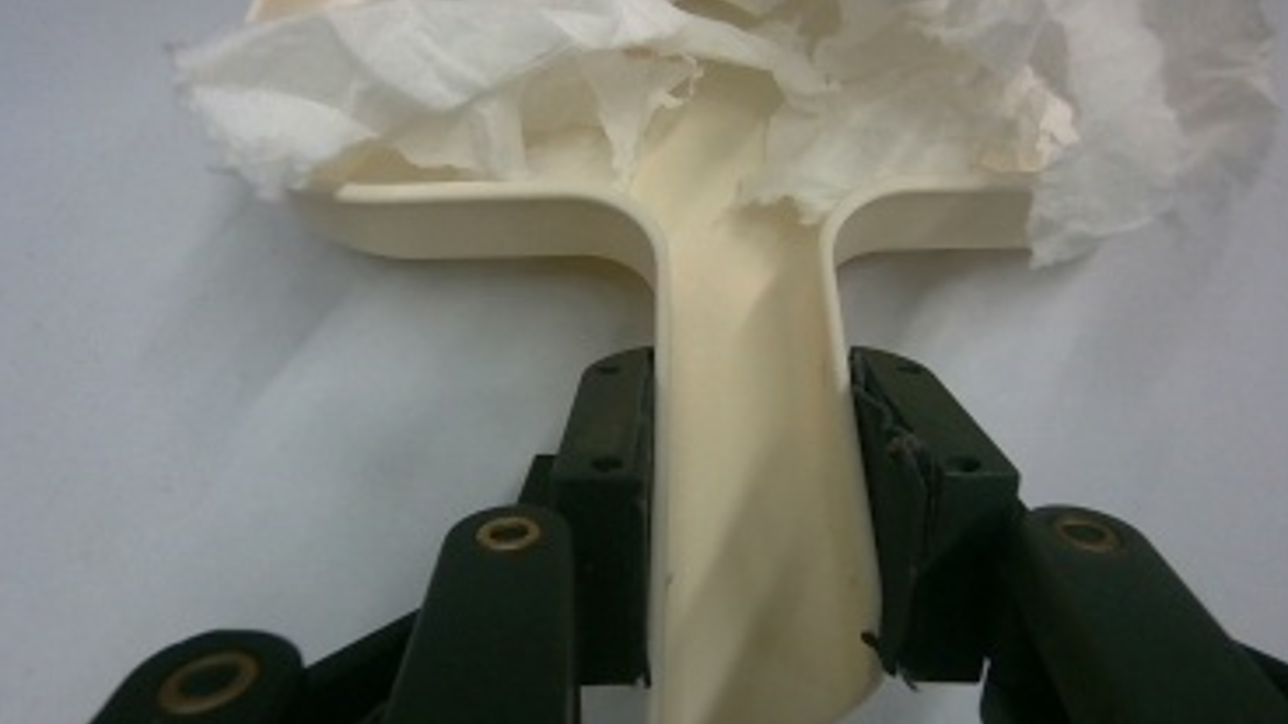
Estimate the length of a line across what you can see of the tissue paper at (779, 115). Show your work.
True size ≈ 14.5 cm
Opposite edges: (204, 115), (1272, 115)
Size in pixels = 1272 − 204 = 1068 px
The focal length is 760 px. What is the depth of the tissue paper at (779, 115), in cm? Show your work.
Depth = focal length × true size ÷ size in pixels = 760 × 14.5 ÷ 1068 = 10.3 cm
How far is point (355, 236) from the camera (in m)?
0.11
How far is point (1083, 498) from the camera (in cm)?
12.6
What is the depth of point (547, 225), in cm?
10.4
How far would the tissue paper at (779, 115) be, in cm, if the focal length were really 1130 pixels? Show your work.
Depth = focal length × true size ÷ size in pixels = 1130 × 14.5 ÷ 1068 = 15.3 cm
